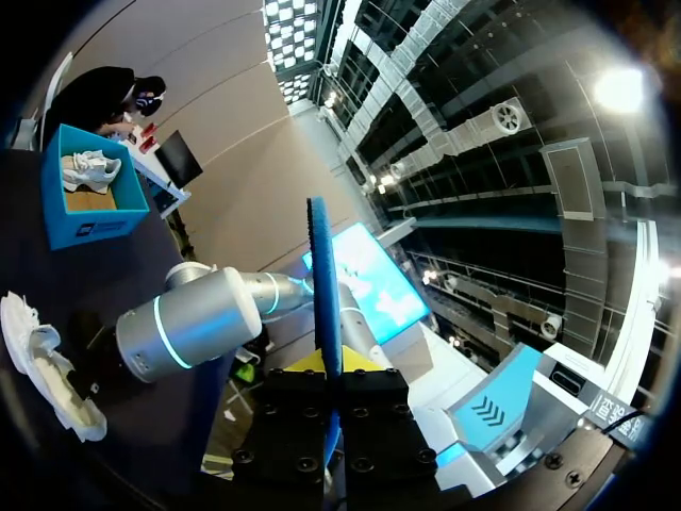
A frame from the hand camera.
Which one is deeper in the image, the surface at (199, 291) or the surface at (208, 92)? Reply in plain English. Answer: The surface at (208, 92) is farther.
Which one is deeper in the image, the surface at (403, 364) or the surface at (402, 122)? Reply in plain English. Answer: The surface at (402, 122) is farther.
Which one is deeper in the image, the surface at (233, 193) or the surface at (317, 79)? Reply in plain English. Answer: The surface at (317, 79) is farther.
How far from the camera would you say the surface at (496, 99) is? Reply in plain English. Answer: Looks like 2.14 m.
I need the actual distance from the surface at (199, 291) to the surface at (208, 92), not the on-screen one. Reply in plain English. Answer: Close to 2.47 m.
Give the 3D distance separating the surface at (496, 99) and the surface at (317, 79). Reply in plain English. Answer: They're about 5.09 m apart.
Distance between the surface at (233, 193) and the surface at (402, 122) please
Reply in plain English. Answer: I'd say 4.22 m.
